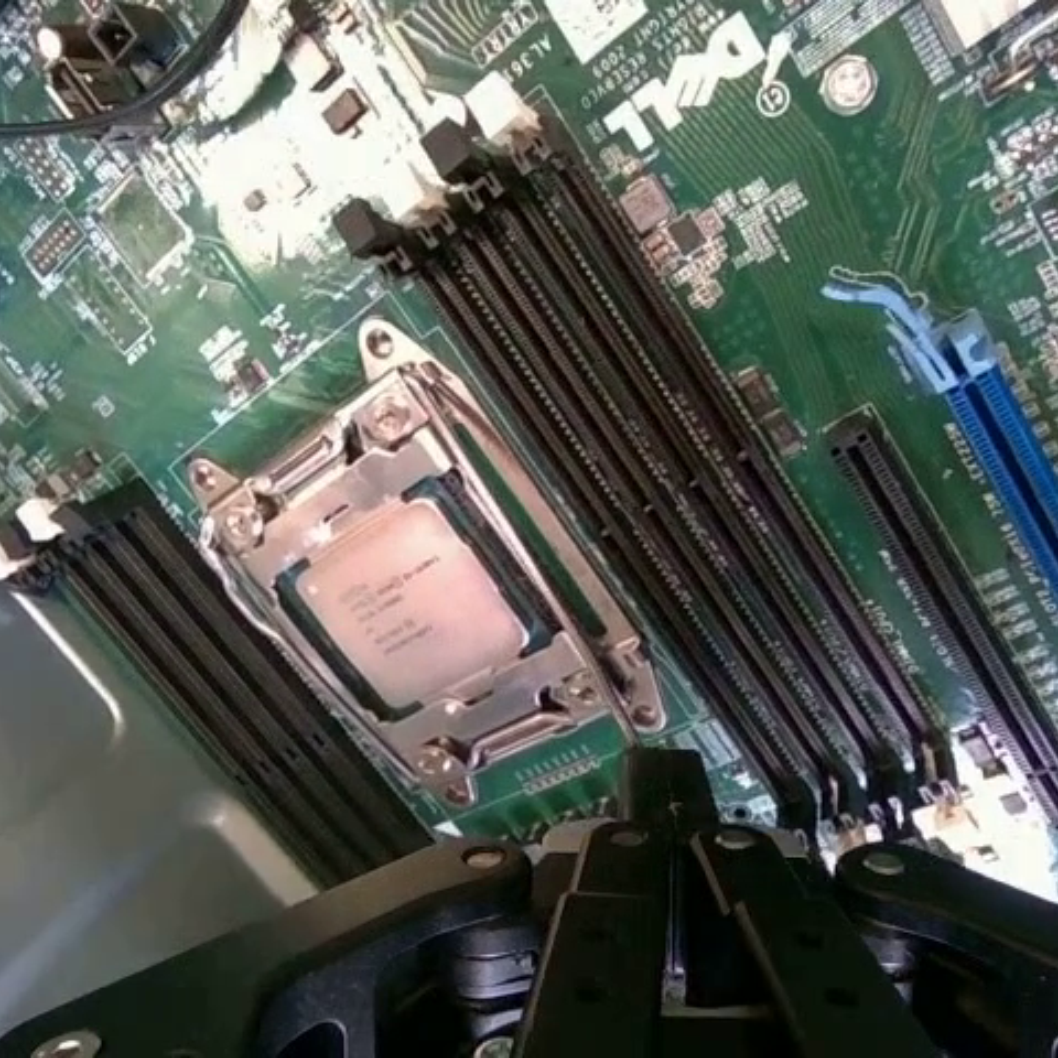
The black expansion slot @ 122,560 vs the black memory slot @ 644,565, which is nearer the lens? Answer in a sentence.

Of the black expansion slot @ 122,560 and the black memory slot @ 644,565, the one in front from the camera's view is the black memory slot.

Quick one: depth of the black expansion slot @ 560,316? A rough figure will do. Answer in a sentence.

The picture puts the black expansion slot @ 560,316 at a depth of 16 centimetres.

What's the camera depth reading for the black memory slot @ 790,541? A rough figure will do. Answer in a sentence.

The black memory slot @ 790,541 appears at a camera distance of 16 centimetres.

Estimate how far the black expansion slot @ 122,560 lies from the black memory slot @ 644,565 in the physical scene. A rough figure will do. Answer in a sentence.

Measured in 3D, the distance from the black memory slot @ 644,565 to the black expansion slot @ 122,560 is 13 centimetres.

